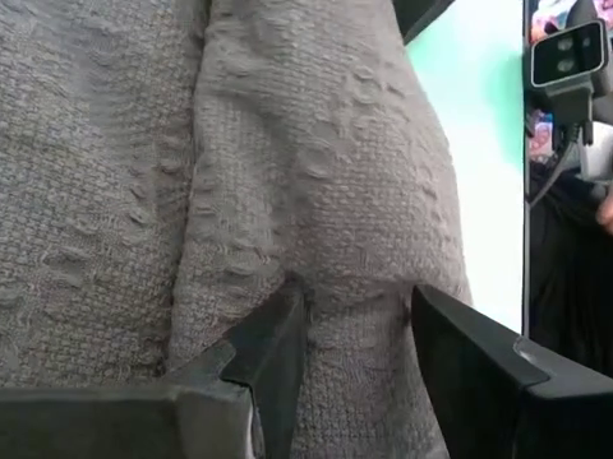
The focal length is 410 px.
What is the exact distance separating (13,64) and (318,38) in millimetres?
81

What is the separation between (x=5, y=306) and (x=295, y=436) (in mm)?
78

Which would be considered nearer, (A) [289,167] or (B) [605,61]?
(A) [289,167]

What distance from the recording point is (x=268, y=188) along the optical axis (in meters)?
0.11

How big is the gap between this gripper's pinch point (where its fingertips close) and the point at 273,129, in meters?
0.05

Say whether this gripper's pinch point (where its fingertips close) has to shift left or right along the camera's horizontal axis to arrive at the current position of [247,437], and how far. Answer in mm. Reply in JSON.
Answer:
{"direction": "left", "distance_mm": 21}

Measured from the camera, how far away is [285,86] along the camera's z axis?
0.373ft

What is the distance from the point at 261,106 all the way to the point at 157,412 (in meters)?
0.10

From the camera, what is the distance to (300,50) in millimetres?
115

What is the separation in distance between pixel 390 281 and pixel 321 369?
0.03 m

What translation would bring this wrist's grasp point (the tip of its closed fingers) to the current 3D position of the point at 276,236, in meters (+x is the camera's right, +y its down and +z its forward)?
(-0.021, -0.018, 0.000)

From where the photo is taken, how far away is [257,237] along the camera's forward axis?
108 millimetres

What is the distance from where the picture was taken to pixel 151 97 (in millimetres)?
127

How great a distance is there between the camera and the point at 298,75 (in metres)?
0.11

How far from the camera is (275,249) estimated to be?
0.356 feet

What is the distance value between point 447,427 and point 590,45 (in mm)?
284

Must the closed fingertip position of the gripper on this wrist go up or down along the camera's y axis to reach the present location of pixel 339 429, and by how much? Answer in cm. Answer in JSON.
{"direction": "down", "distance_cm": 2.9}

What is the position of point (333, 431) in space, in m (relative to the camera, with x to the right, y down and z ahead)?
(0.007, 0.050, 0.101)

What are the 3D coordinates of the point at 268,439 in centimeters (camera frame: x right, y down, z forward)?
(-0.6, 3.6, 7.0)

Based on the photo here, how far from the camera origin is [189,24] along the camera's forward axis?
13.5 cm

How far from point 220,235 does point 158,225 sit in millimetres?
25

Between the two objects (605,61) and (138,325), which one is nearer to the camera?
(138,325)

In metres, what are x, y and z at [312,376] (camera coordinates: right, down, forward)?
(0.001, 0.037, 0.102)

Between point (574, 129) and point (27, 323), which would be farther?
point (574, 129)

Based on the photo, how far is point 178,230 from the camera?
0.12m
